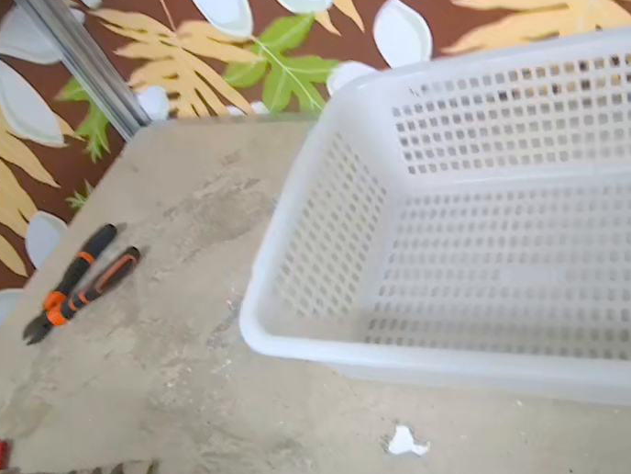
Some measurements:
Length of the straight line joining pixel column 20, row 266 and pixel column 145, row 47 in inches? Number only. 12.7
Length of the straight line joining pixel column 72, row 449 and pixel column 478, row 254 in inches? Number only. 16.1
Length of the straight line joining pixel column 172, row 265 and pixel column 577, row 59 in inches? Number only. 17.5
